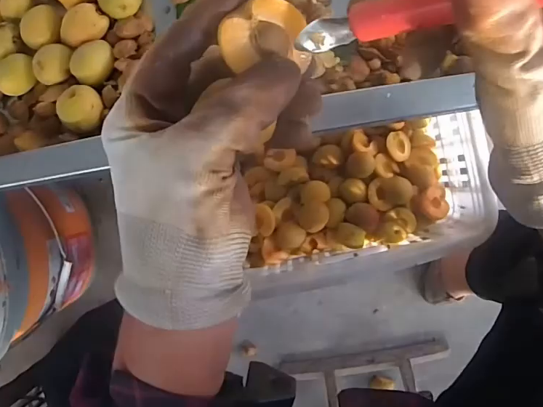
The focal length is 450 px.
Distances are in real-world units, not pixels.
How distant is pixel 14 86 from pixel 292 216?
37.2 cm

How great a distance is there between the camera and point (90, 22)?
1.110 feet

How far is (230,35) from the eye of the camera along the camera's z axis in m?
0.190

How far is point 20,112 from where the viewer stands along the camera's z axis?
0.360 metres

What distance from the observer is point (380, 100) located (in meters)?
0.309

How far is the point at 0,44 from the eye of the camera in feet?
1.118

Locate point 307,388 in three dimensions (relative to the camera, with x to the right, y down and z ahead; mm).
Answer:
(64, 336, 758)

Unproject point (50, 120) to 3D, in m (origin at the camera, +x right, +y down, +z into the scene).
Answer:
(-0.196, -0.069, 0.355)

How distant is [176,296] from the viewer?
0.187 metres

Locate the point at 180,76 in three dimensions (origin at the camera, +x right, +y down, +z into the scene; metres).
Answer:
(-0.043, -0.060, 0.202)

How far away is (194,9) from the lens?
0.620 ft

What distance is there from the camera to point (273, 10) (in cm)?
18.9

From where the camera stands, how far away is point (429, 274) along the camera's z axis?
2.443 feet
